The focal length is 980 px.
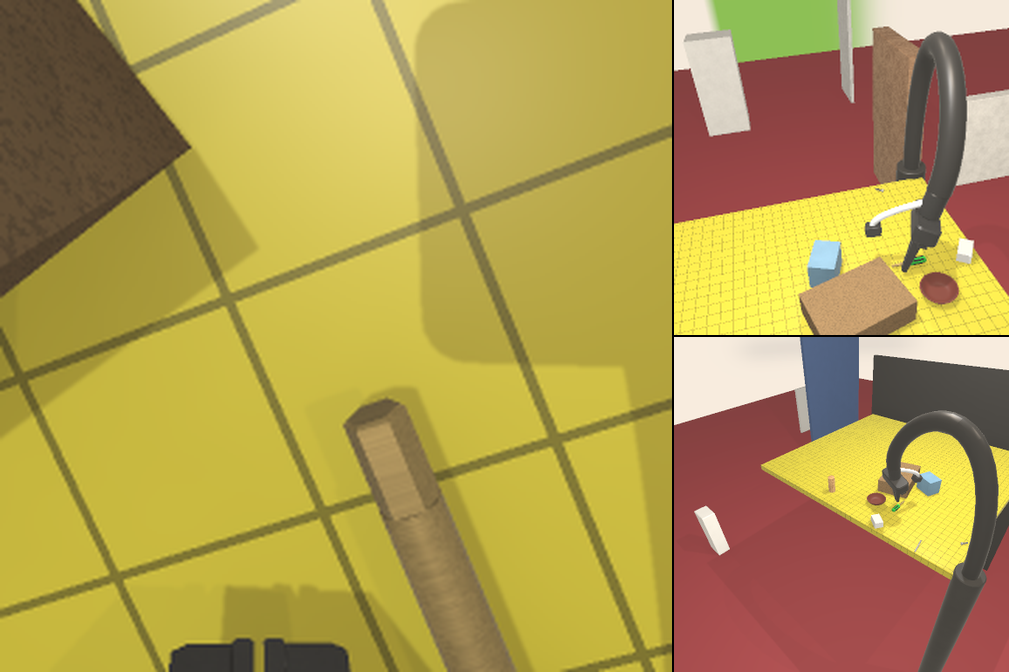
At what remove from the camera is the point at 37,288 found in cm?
10.6

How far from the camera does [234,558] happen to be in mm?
115

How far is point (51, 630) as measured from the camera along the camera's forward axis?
4.73 inches

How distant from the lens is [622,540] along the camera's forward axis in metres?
0.110

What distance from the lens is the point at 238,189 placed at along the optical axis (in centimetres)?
10.1

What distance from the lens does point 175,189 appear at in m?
0.101

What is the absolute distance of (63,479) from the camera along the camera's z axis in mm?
113

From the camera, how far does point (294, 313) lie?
0.105m

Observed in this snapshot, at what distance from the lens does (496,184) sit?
9.9 cm
